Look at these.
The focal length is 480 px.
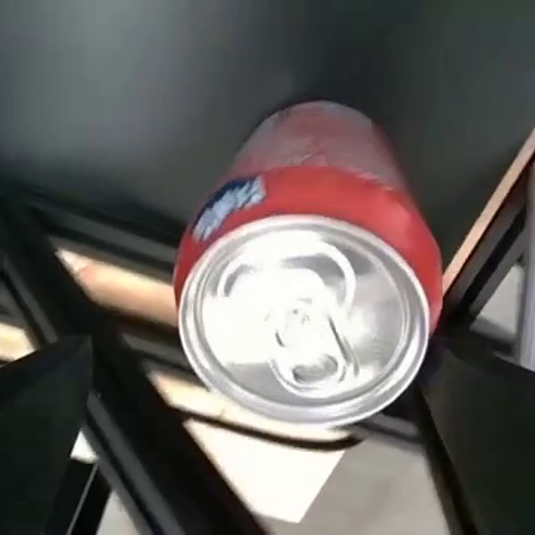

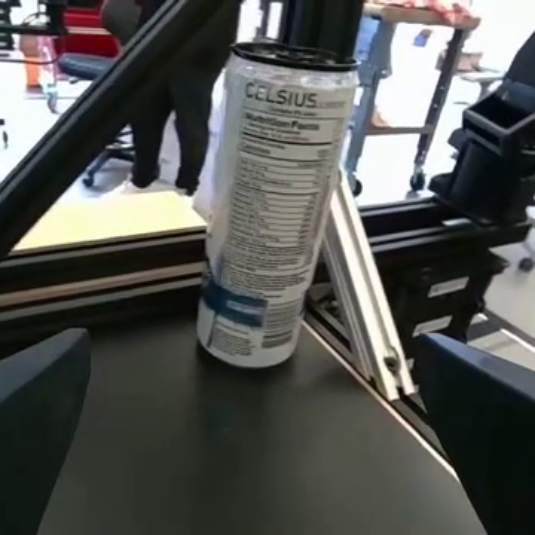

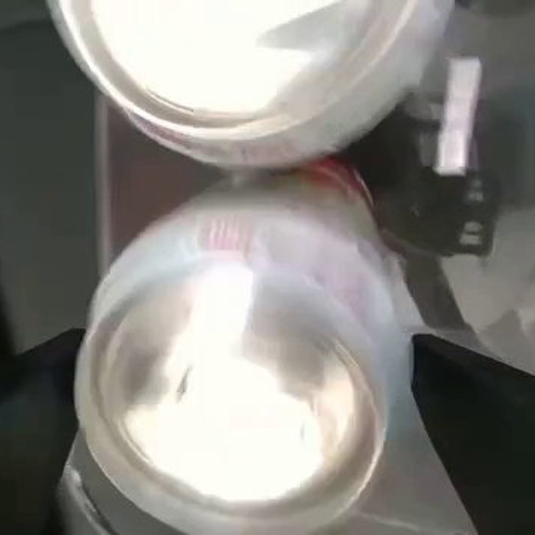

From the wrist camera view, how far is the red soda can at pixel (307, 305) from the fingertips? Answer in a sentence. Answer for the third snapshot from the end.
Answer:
The fingertips are 0.020 metres from the red soda can at pixel (307, 305).
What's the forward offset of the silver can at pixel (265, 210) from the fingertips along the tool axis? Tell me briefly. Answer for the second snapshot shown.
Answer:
Close to 0.120 metres.
